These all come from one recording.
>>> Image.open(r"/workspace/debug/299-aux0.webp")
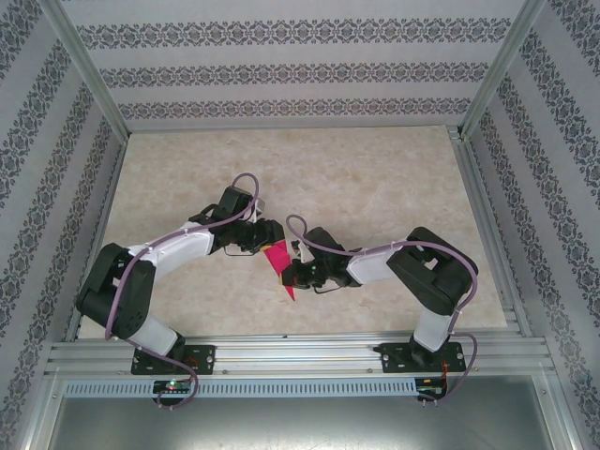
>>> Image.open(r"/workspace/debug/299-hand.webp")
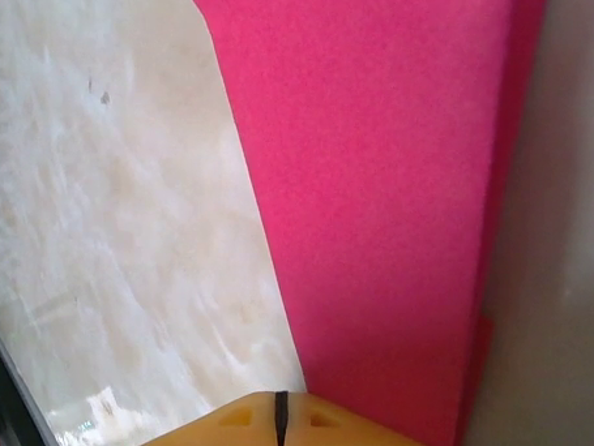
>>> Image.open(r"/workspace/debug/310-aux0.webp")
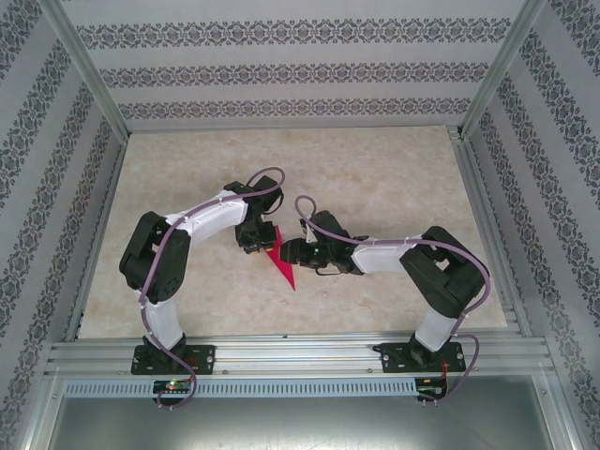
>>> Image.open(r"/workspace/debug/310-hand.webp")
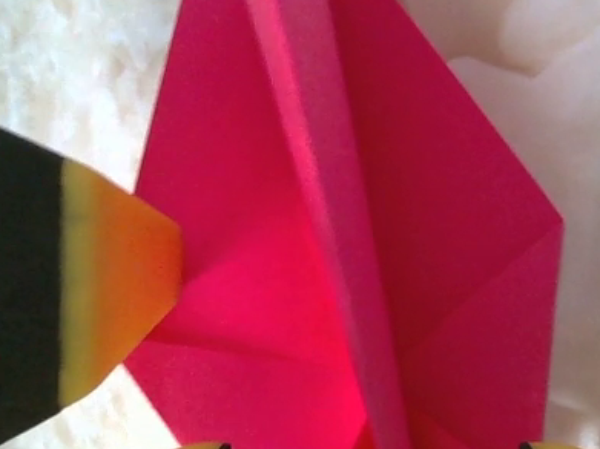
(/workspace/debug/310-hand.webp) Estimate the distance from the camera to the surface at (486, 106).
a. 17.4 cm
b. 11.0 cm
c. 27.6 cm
b. 11.0 cm
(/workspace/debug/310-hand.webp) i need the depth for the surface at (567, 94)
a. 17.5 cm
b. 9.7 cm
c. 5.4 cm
b. 9.7 cm
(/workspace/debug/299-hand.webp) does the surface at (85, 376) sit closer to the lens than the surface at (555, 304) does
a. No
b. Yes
a. No
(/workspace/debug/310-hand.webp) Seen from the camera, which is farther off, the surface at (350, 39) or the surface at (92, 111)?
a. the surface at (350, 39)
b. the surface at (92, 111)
b. the surface at (92, 111)
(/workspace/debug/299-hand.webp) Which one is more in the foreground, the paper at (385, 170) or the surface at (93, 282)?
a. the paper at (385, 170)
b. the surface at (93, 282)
a. the paper at (385, 170)
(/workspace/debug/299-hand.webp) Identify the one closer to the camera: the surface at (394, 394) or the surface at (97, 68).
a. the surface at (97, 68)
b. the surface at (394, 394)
b. the surface at (394, 394)
